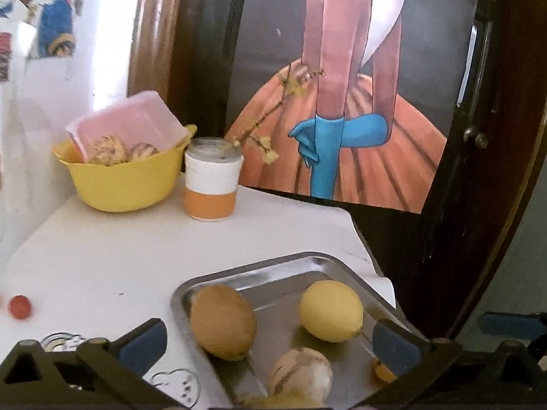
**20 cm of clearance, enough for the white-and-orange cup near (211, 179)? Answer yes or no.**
yes

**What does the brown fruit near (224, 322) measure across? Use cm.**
5.5 cm

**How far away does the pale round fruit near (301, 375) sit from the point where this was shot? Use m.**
0.218 m

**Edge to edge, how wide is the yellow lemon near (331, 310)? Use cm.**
6.0 cm

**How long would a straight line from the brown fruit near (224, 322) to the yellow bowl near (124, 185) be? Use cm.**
25.4 cm

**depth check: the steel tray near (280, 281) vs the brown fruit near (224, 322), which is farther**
the steel tray

